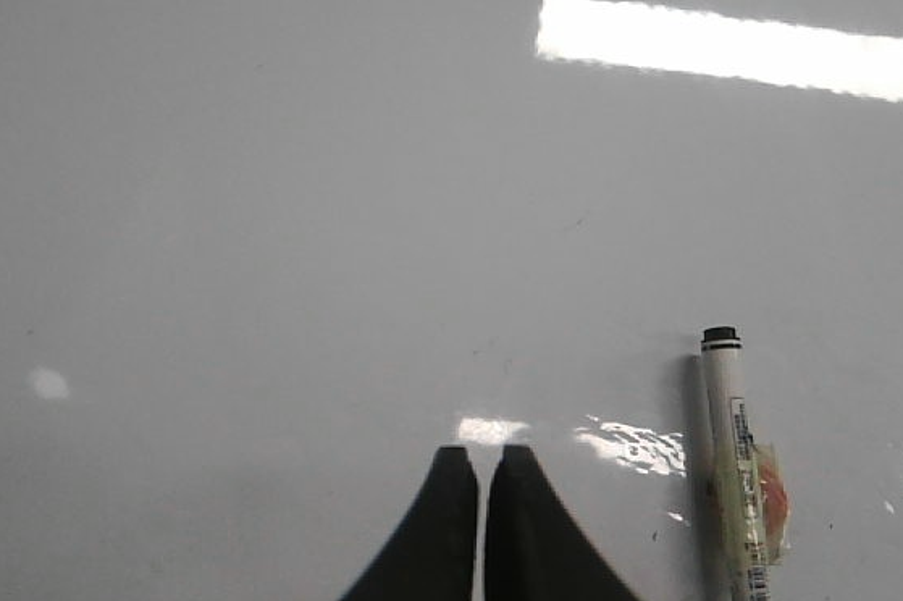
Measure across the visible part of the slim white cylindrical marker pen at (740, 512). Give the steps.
Physical size ≈ 1.5 cm
Edges: (720, 514), (762, 510)
Apparent size = √((762 − 720)² + (514 − 510)²) = 42 px
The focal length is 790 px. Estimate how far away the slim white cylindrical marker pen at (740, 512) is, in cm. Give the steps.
Depth = focal length × physical size ÷ apparent size = 790 × 1.5 ÷ 42 = 28.2 cm
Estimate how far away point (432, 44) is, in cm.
36.3
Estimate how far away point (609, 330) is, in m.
0.338
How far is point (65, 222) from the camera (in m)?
0.333
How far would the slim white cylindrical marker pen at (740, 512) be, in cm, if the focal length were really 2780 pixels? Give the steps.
Depth = focal length × physical size ÷ apparent size = 2780 × 1.5 ÷ 42 = 99.3 cm
